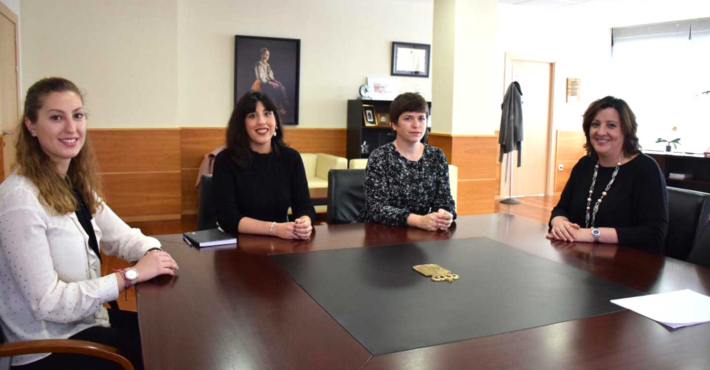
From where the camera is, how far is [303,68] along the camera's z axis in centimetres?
641

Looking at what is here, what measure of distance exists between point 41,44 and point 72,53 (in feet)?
0.91

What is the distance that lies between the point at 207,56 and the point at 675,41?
19.8ft

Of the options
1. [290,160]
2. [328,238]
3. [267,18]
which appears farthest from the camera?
[267,18]

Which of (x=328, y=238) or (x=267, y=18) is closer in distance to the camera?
(x=328, y=238)

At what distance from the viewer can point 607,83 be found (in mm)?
7902

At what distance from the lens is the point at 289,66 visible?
6.32 meters

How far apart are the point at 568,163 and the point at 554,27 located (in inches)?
77.5

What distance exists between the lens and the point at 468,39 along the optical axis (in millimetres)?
5098

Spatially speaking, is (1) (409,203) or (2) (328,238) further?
(1) (409,203)

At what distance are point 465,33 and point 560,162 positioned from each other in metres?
3.60

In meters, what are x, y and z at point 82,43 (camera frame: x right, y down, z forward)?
(-2.74, -1.42, 5.36)

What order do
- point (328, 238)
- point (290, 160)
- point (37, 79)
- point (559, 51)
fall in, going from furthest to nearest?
point (559, 51)
point (37, 79)
point (290, 160)
point (328, 238)

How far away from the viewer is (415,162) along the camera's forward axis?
2.51m

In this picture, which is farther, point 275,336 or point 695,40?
point 695,40

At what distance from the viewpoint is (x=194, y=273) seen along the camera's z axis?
1607 millimetres

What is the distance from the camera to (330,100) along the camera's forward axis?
6621mm

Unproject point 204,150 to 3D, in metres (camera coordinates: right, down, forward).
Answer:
(-1.73, -0.39, 6.11)

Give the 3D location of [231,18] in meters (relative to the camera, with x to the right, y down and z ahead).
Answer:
(-1.40, -1.89, 6.06)

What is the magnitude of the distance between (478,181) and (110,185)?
3.84 metres

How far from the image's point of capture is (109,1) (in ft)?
17.6

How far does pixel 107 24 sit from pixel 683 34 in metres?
7.00

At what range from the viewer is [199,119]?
6.09m
